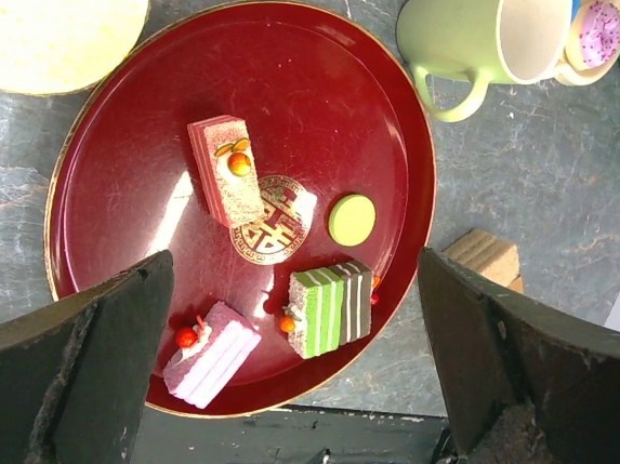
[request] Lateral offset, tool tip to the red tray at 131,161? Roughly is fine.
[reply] Around 10 cm to the left.
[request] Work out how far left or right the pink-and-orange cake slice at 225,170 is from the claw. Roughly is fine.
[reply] From here, 4 cm to the left.
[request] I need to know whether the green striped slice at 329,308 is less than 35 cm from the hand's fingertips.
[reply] Yes
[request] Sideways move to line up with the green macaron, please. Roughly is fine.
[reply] For the green macaron: 5 cm to the right.
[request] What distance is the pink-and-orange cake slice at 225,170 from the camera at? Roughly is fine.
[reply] Somewhere near 25 cm.
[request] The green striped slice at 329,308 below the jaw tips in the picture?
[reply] Yes.
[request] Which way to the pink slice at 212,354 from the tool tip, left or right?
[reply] Left, no doubt.
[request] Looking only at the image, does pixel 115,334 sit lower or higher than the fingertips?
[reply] In the image, pixel 115,334 appears lower than the fingertips.
